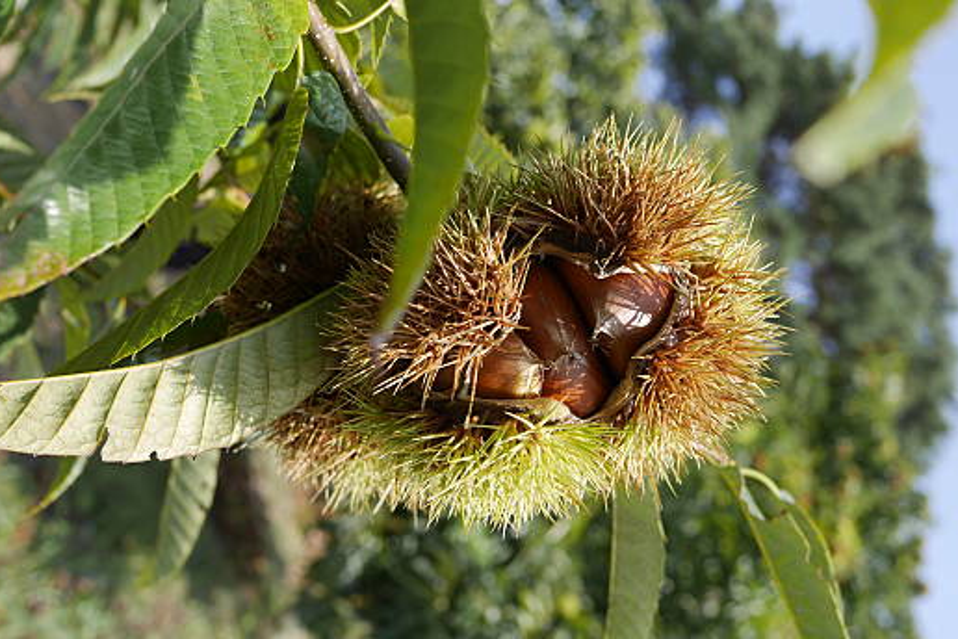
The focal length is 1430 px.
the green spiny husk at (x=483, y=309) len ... 95 mm
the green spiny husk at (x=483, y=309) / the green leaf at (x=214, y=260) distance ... 48 mm
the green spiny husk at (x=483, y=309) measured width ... 62 mm
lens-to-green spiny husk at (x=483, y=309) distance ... 253 mm
